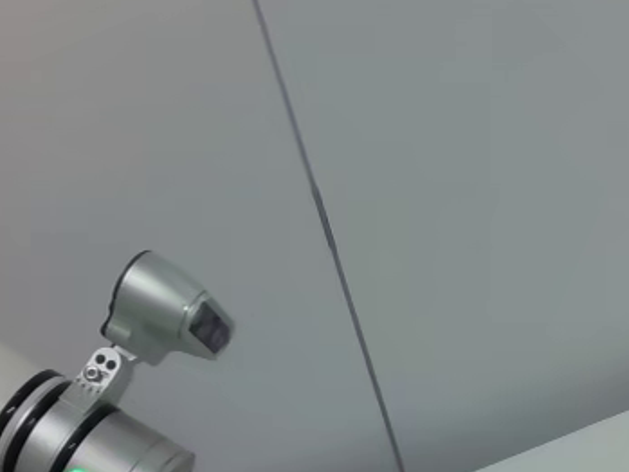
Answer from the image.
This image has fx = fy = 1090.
- Distance of the point at (471, 249) from the lens? Roughly is fine. Write numbers in words.
- Thirty-two inches.
- Please estimate how far the point at (471, 249) lies from the point at (390, 208). Roughly is fine. Write numbers in words.
- Three inches.
- what depth is the point at (327, 240) at
Roughly is fine. Write numbers in words.
- Thirty-one inches.
- What depth does the camera see the point at (391, 226) at? Roughly is fine. Write numbers in words.
- Thirty-one inches.
- depth from camera for the point at (130, 157)
Roughly is fine. Write numbers in words.
- Thirty inches.
- Is the separation between the point at (200, 384) and the camera under 40 inches?
- Yes.
- What's the camera's distance to the point at (390, 208)? Roughly is fine. Write numbers in words.
- Thirty-one inches.
